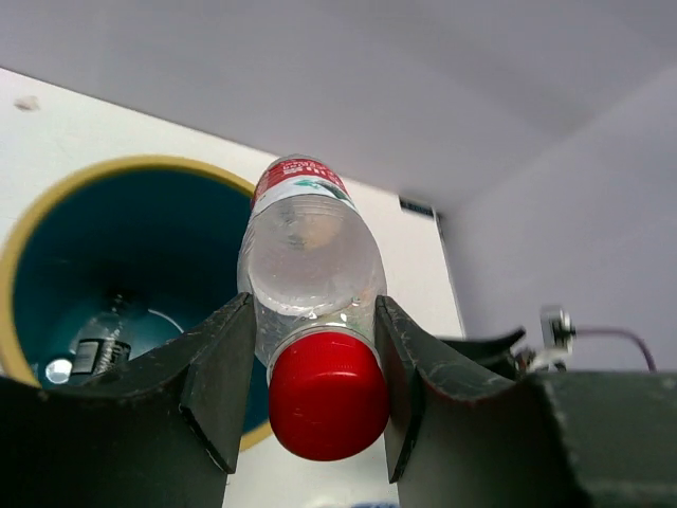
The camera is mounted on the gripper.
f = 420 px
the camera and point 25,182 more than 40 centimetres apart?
Yes.
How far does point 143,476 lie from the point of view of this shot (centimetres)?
6.6 centimetres.
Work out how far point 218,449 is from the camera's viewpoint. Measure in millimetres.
98 millimetres.
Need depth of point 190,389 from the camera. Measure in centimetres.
8.0 centimetres.
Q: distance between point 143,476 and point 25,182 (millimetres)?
624 millimetres.
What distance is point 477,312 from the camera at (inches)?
37.1 inches.
